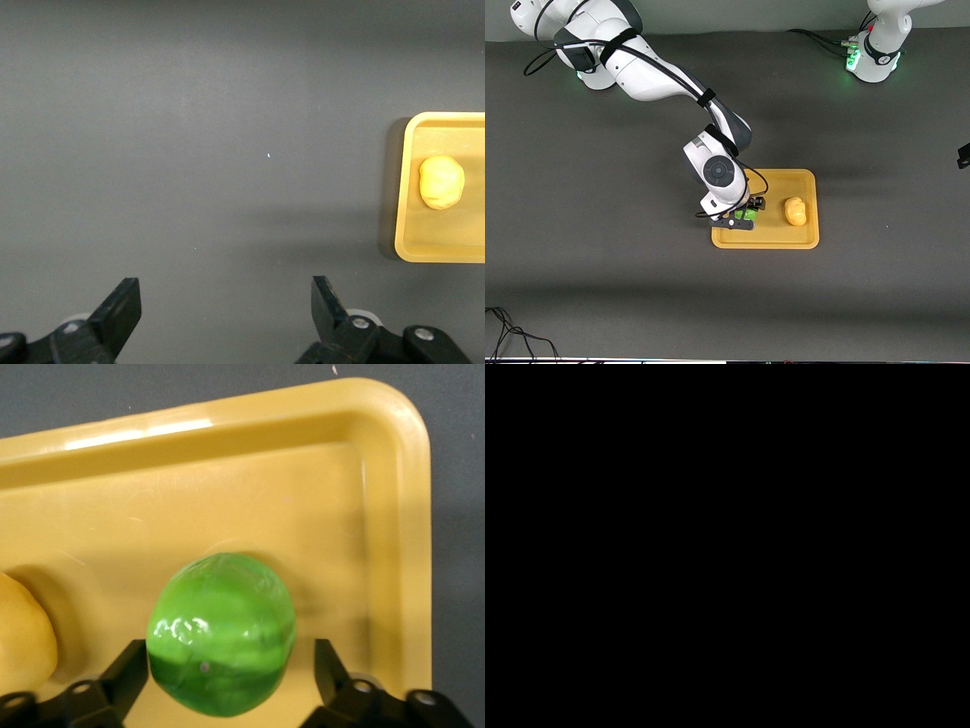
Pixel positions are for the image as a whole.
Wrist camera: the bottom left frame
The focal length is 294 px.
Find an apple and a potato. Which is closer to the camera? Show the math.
Apple: at (221, 632), depth ≈ 12.2 cm
Potato: at (23, 637), depth ≈ 17.6 cm
Compare the depths: 12.2 < 17.6
Closer: apple
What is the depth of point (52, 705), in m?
0.10
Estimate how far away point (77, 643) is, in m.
0.21
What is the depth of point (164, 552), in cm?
18.9
